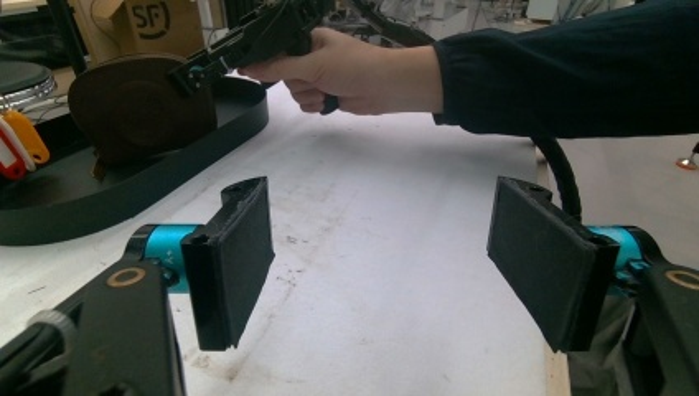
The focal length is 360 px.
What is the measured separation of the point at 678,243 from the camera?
123.5 cm

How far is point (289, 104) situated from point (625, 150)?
2000mm

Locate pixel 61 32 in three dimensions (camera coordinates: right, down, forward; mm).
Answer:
(-255, -147, 315)

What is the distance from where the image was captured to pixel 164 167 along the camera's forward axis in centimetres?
28.3

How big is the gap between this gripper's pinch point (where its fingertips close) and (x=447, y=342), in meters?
0.111

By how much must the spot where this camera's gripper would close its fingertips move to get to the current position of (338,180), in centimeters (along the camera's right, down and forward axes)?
(-1.9, -2.3, 20.1)

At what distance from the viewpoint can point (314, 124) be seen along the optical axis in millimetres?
412

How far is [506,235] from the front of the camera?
102mm

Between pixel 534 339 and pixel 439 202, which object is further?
pixel 439 202

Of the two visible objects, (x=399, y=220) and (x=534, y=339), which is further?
(x=399, y=220)

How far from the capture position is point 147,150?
0.327 meters

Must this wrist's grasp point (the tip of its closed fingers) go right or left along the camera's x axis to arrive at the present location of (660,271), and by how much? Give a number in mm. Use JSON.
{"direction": "right", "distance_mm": 50}

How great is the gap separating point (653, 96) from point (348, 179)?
26.3 cm

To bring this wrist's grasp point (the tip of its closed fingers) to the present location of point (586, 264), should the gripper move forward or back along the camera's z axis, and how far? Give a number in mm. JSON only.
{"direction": "back", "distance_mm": 43}

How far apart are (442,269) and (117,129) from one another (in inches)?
11.35

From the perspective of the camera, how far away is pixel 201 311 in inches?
3.05

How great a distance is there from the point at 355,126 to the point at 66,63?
263.4cm

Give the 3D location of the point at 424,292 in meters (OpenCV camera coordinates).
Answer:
(0.045, 0.057, 0.216)

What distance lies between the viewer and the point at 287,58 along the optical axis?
12.22 inches

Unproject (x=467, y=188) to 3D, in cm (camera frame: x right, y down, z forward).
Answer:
(10.2, -0.8, 31.0)

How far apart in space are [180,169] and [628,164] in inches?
80.27

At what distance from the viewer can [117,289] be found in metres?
0.064

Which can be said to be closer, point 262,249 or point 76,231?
point 262,249

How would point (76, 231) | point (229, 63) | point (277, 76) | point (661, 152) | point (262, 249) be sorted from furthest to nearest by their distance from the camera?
point (661, 152), point (277, 76), point (229, 63), point (76, 231), point (262, 249)

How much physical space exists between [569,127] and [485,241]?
0.152 m

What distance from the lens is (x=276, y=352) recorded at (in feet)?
0.599

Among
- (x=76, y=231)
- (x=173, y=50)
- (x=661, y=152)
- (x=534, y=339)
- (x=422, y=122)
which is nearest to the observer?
(x=534, y=339)
